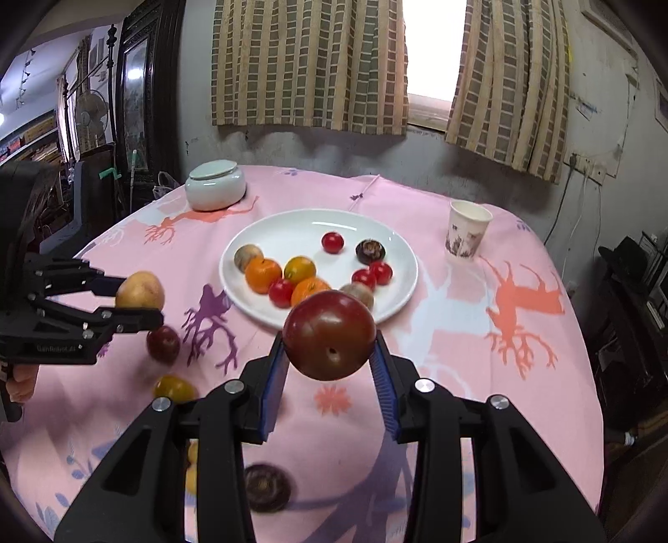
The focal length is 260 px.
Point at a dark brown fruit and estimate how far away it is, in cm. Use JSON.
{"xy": [328, 331], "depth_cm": 9.6}
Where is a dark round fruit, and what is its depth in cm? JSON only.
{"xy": [370, 251], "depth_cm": 34.9}
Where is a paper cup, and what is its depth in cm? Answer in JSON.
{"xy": [469, 219], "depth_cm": 32.3}
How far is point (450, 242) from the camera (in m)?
0.373
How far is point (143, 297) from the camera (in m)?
0.148
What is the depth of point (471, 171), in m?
0.848
